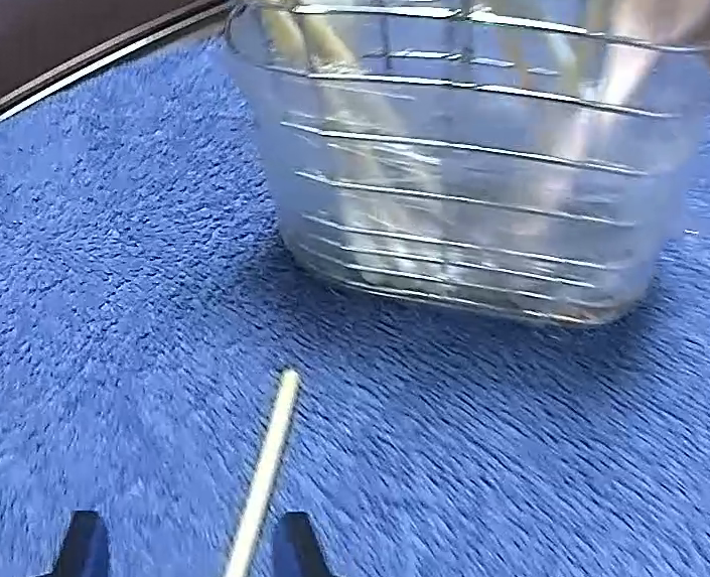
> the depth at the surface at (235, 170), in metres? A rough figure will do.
0.28
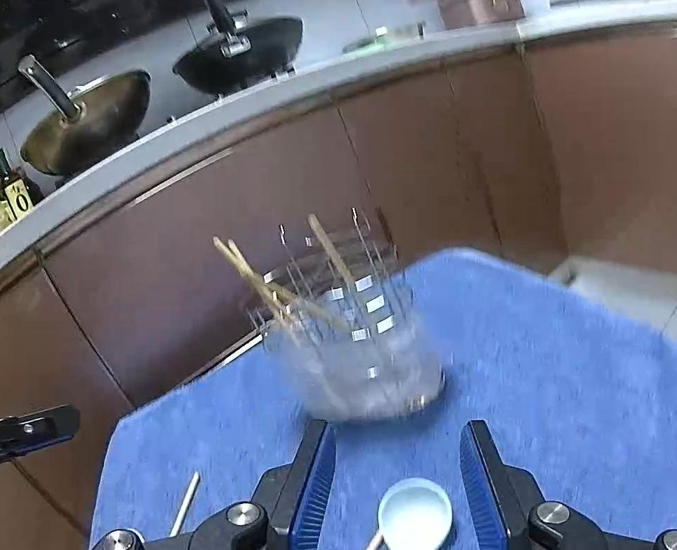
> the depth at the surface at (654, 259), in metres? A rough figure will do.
0.92
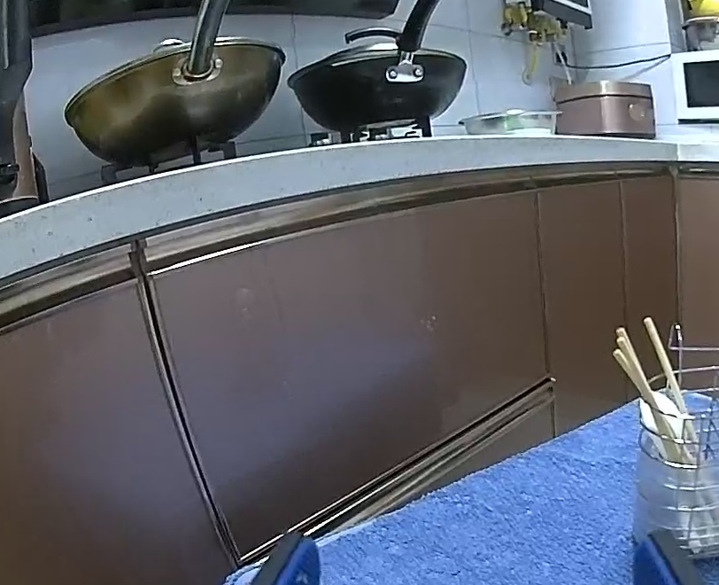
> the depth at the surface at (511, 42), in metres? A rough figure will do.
1.57
